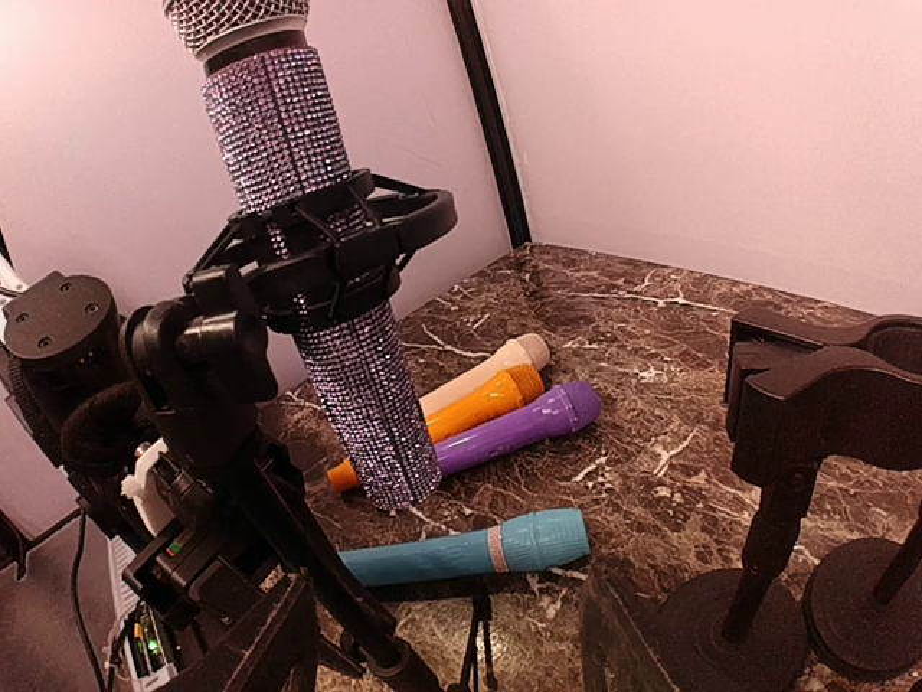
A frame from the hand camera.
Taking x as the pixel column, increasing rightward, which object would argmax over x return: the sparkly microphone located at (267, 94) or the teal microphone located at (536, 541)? the teal microphone
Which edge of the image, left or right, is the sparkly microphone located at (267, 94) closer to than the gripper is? left
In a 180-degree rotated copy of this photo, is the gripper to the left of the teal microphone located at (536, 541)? no
